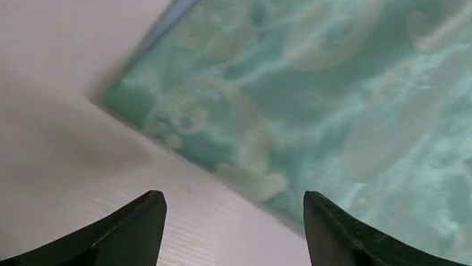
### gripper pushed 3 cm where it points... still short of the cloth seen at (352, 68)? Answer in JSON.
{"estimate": true}

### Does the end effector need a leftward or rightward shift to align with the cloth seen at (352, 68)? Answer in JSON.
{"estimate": "right"}

